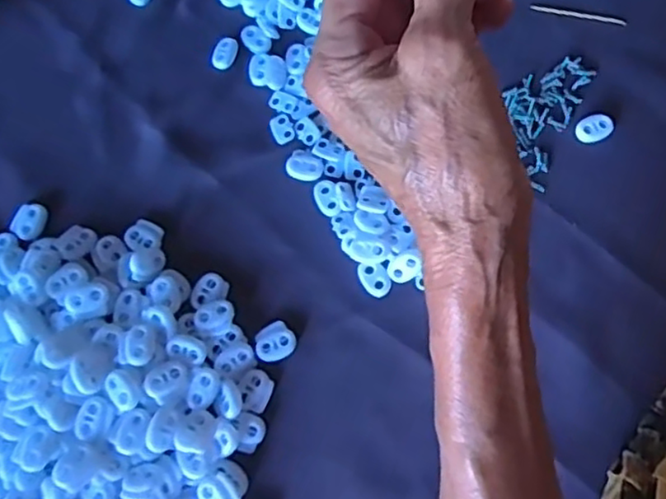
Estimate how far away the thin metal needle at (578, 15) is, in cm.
43.3
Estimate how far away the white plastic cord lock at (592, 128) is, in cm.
40.1
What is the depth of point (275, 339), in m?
0.361
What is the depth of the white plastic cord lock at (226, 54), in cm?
42.5
